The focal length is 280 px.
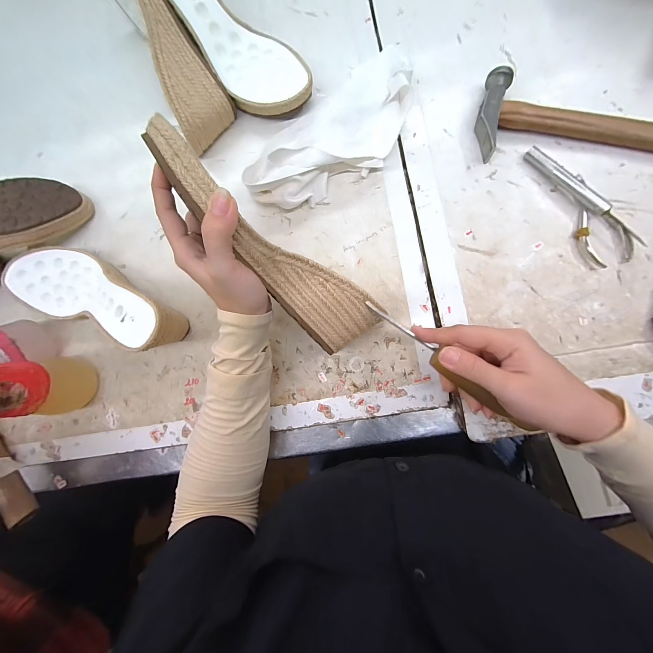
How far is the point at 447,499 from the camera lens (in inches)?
8.11

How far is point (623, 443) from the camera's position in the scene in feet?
0.61

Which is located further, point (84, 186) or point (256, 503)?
point (84, 186)

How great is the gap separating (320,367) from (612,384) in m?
0.30

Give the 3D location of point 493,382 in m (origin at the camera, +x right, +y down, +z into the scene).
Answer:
(0.126, 0.043, 0.211)

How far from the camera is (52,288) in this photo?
1.104 ft

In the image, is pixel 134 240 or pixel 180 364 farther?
pixel 134 240

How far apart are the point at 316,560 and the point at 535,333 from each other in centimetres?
29.1

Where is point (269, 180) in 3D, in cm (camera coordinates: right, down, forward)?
(-6.1, -15.6, 29.6)

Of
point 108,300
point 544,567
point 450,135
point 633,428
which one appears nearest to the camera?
point 544,567

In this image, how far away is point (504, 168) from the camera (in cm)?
31.4

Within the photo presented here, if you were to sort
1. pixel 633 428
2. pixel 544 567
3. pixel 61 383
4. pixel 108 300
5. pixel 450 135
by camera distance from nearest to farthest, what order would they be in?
1. pixel 544 567
2. pixel 633 428
3. pixel 108 300
4. pixel 450 135
5. pixel 61 383

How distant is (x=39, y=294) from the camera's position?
337 mm

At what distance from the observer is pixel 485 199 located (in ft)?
1.03

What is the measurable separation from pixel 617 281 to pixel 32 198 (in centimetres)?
65.7

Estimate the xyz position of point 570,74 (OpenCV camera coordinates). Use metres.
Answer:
(0.276, -0.284, 0.315)

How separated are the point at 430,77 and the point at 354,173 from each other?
14.9 centimetres

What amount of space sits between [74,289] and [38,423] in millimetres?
178

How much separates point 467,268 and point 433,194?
0.310 ft

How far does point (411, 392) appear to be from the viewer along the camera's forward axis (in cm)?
30.5

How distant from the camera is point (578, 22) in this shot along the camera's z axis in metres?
0.32

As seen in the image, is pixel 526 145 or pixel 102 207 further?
pixel 102 207

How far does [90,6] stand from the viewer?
39.1 cm
